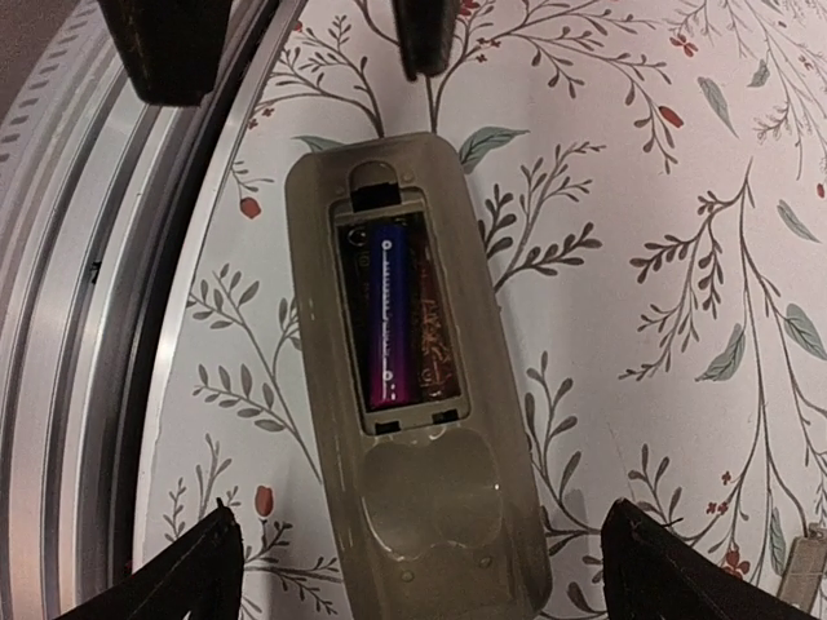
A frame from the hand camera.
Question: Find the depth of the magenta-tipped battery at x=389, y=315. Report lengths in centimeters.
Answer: It's roughly 10 centimeters from the lens.

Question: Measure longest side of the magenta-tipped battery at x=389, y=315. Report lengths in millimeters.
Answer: Best guess, 43 millimeters.

